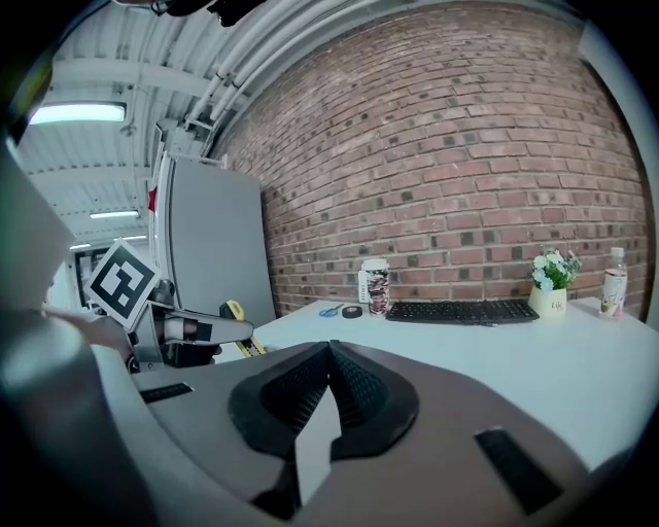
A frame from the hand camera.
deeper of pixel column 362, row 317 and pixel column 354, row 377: pixel column 362, row 317
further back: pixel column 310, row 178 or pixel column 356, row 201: pixel column 310, row 178
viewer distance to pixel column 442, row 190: 42.3 centimeters
